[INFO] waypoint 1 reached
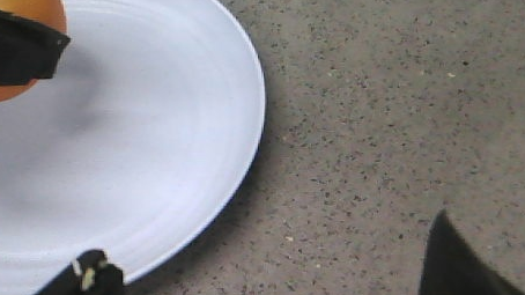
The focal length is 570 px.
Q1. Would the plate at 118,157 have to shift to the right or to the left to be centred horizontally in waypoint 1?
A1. right

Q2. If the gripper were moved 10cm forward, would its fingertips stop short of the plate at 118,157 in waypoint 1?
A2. Yes.

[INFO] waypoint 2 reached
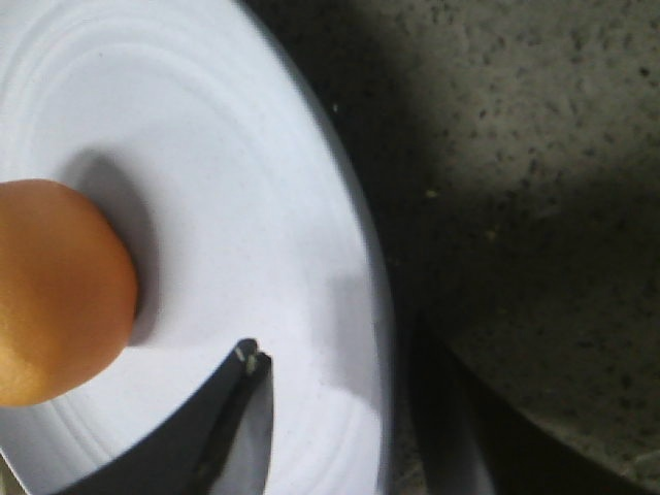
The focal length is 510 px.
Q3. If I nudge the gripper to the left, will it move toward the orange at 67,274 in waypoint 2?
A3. Yes.

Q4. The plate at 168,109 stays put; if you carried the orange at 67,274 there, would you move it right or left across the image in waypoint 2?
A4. right

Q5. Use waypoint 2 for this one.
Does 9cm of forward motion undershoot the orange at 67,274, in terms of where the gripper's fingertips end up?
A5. No.

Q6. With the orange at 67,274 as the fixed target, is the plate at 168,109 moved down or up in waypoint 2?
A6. down

